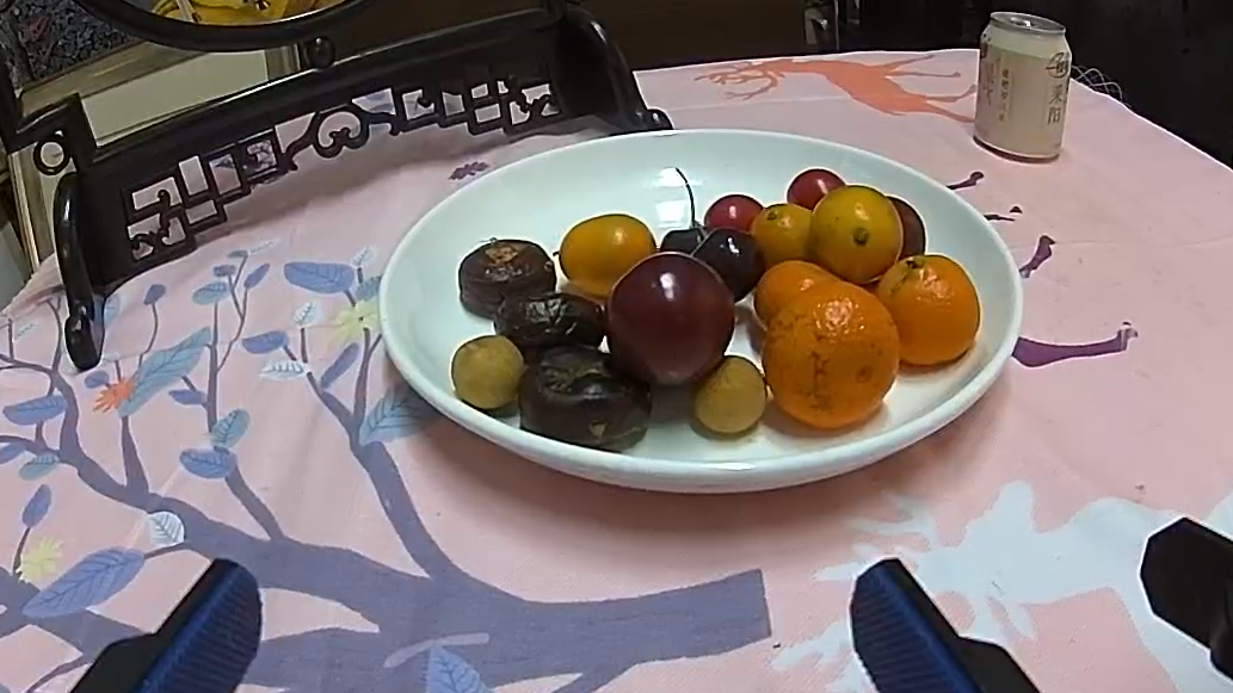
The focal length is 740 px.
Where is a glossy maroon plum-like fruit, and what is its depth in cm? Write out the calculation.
Position in the image: (669, 311)
Edges: (671, 253), (671, 385)
Size in pixels = 385 − 253 = 132 px
Real size ≈ 4.0 cm
Depth = focal length × real size ÷ size in pixels = 740 × 4.0 ÷ 132 = 22.4 cm
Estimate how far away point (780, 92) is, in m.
0.52
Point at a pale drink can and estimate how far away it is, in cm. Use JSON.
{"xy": [1027, 53], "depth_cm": 35.6}
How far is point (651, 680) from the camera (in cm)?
17.4
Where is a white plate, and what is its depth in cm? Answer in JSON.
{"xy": [536, 198], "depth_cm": 36.2}
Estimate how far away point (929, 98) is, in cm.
49.2
